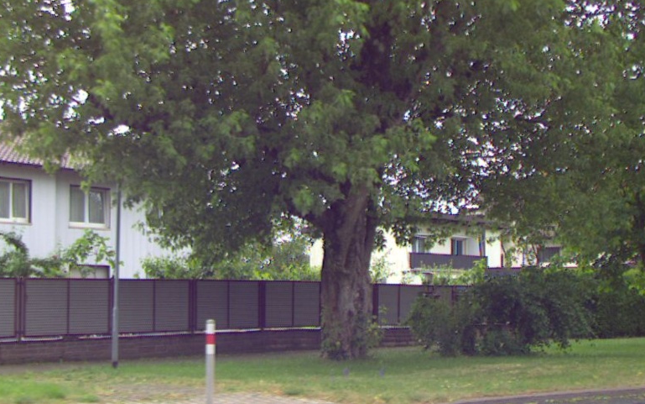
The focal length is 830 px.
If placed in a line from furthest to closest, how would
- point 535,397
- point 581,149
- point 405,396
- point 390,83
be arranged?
point 581,149 > point 390,83 > point 535,397 > point 405,396

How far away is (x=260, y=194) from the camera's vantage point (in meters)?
15.7

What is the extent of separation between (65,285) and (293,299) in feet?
23.7

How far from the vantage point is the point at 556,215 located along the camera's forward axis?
72.9 feet

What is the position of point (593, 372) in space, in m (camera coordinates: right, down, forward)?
(3.62, 2.24, 11.66)

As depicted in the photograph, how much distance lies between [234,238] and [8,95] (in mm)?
6569

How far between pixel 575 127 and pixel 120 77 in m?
9.51

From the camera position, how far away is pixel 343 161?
1196cm

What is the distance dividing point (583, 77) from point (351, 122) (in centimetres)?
407

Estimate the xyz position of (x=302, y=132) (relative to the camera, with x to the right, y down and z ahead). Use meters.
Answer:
(-0.33, -0.99, 12.41)

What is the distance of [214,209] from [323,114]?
181 inches

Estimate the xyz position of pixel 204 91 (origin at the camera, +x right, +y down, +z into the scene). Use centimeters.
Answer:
(-208, -182, 1435)

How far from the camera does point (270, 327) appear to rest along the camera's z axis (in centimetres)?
2200

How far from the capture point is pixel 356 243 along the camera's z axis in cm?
1877

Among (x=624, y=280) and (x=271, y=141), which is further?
(x=624, y=280)

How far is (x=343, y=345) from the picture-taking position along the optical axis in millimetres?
18452

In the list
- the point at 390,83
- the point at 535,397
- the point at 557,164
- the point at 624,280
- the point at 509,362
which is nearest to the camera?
the point at 535,397

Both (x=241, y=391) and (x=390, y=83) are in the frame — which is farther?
(x=390, y=83)

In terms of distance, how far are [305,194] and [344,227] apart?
4502 millimetres

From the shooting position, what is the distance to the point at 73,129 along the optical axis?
12.2 metres

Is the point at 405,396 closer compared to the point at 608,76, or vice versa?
the point at 405,396

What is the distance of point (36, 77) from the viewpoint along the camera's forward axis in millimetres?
11659

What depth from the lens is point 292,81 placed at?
1303 cm
